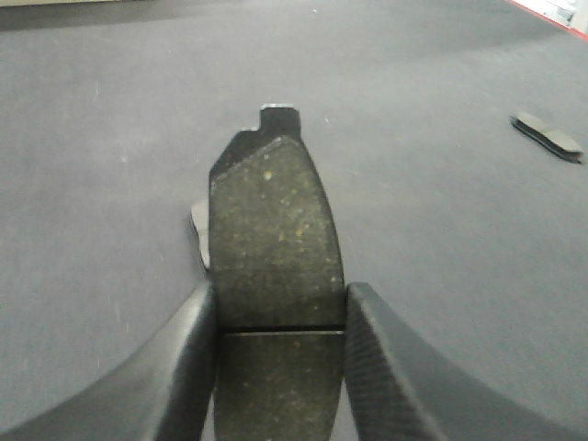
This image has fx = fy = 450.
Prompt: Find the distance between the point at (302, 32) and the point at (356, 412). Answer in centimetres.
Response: 85.4 cm

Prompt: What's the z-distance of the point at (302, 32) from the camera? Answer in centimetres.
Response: 87.2 cm

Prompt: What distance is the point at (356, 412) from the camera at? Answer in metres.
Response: 0.103 m

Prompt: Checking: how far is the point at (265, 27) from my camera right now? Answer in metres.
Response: 0.889 m

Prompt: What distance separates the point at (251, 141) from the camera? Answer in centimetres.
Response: 12.4 cm

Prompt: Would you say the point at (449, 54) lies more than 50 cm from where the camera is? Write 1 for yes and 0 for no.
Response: 1

